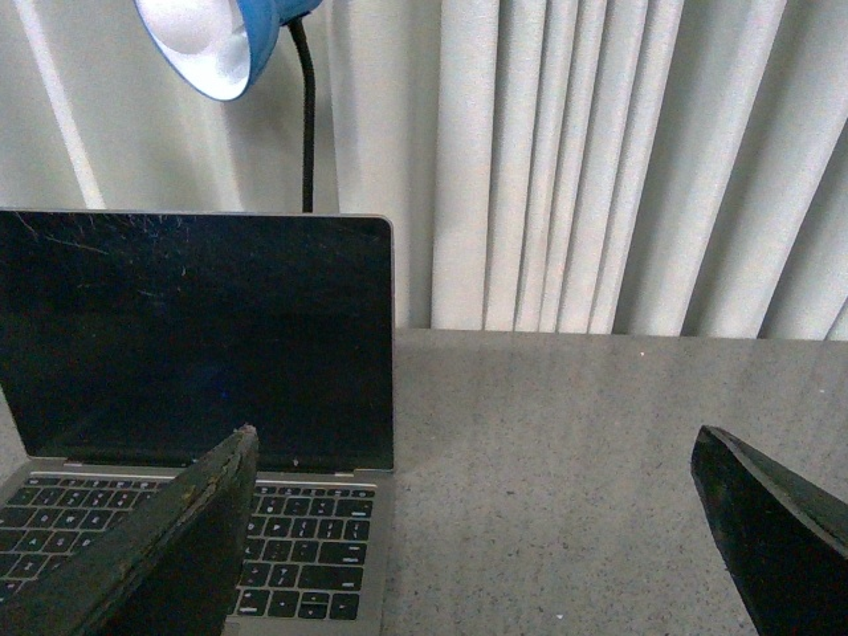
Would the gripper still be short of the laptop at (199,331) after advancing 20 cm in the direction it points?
yes
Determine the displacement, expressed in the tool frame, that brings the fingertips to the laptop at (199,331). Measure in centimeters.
Go 17.0 cm to the left, 12.3 cm down and 24.6 cm forward.
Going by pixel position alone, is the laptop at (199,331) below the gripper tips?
No.
